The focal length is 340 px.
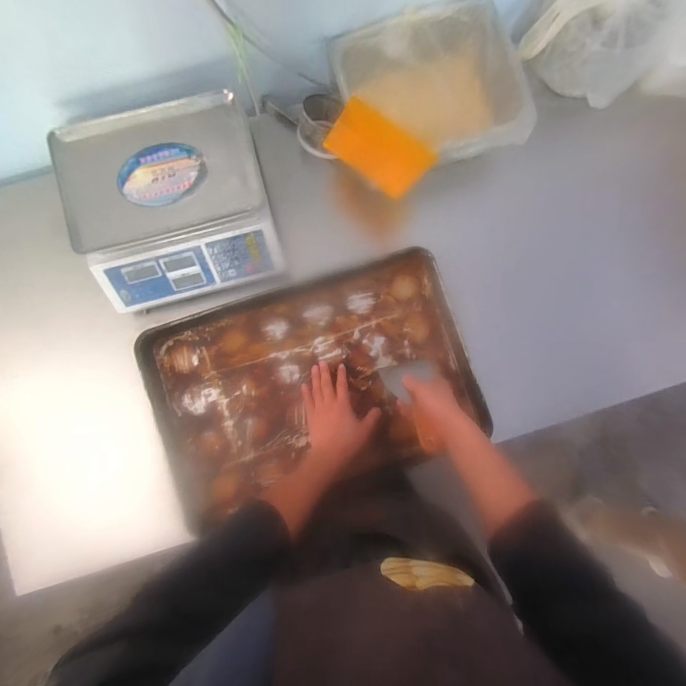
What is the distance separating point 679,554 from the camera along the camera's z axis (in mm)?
1046

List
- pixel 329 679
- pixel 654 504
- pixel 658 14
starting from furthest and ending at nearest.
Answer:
pixel 654 504 → pixel 658 14 → pixel 329 679

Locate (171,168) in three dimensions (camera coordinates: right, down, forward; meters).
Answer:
(-0.304, -0.306, 0.623)

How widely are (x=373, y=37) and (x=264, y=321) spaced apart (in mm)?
547

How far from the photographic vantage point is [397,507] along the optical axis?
1.612ft

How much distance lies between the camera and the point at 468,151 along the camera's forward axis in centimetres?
70.4

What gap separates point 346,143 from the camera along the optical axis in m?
0.632

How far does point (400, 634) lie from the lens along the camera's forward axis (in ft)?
0.702

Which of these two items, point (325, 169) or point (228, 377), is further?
point (325, 169)

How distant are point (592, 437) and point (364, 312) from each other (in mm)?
1333

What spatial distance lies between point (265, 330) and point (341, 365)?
17.3cm

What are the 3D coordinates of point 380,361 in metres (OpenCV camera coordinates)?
(0.076, 0.039, 0.696)

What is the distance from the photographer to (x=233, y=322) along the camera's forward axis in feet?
2.326

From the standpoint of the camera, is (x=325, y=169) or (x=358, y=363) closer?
(x=358, y=363)

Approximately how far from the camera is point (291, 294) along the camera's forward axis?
706mm

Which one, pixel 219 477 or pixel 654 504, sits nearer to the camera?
pixel 219 477

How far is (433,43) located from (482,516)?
0.815m

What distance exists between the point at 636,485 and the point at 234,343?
1761mm

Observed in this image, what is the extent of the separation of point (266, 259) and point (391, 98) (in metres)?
0.373

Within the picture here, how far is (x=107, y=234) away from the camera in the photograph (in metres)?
0.612

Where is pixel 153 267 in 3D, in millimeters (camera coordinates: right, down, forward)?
(-351, -137, 641)

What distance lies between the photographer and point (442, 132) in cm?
67.6

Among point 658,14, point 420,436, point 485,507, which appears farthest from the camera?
point 658,14
